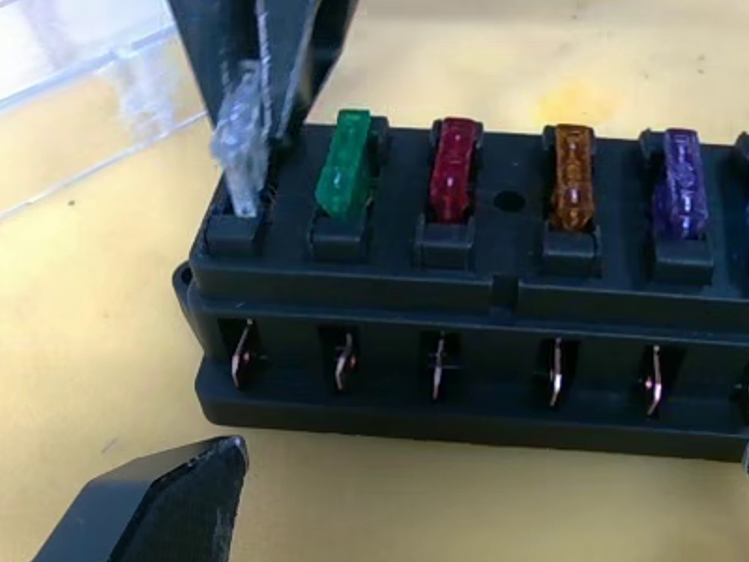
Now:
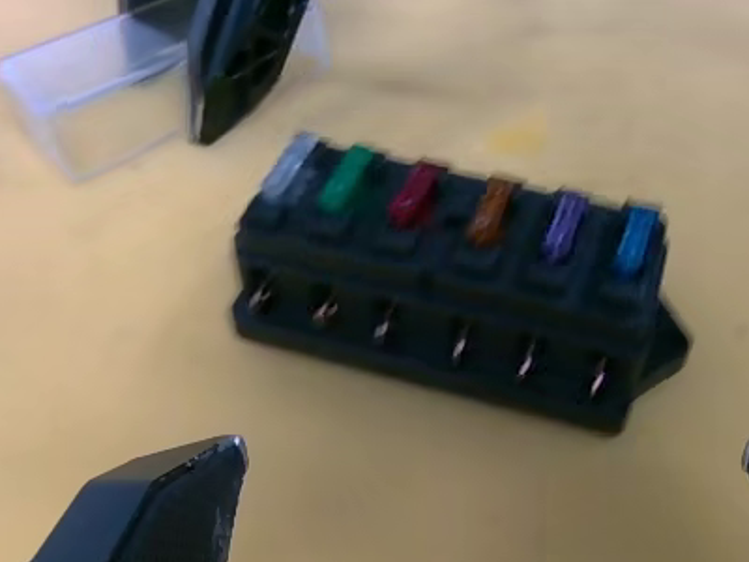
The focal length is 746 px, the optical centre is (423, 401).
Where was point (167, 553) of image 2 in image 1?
on the gripper
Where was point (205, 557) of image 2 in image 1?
on the gripper
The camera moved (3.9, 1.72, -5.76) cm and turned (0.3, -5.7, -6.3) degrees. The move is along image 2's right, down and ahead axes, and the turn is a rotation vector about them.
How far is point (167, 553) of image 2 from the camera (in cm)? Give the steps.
In image 1: it moves with the camera, so can't triangulate
Estimated depth ≈ 7.4 cm
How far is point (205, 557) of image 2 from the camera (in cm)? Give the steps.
In image 1: it moves with the camera, so can't triangulate
Estimated depth ≈ 8.6 cm
